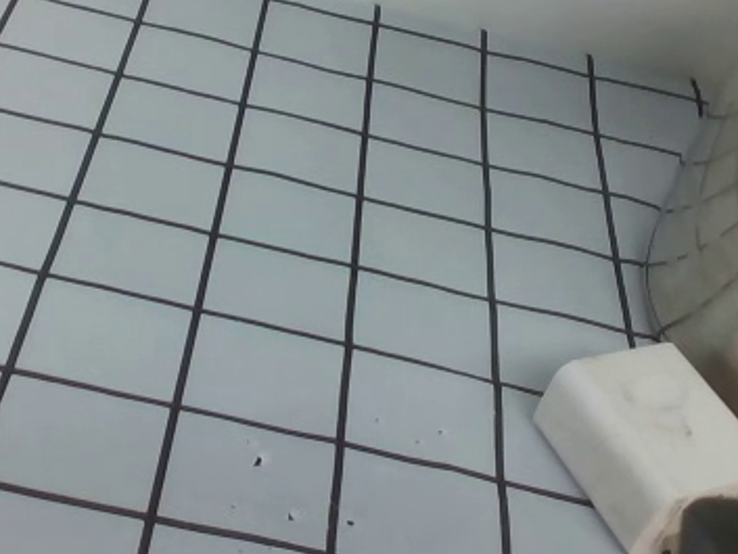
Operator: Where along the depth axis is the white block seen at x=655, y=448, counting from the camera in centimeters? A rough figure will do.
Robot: approximately 36 centimeters
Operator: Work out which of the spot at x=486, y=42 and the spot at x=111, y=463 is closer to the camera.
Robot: the spot at x=111, y=463
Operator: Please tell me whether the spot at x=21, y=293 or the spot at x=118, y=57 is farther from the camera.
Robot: the spot at x=118, y=57
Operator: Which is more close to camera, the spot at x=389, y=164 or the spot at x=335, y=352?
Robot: the spot at x=335, y=352
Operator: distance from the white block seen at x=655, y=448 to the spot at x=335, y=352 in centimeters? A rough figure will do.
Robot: approximately 10 centimeters
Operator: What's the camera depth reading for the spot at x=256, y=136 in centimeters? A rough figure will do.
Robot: approximately 48 centimeters
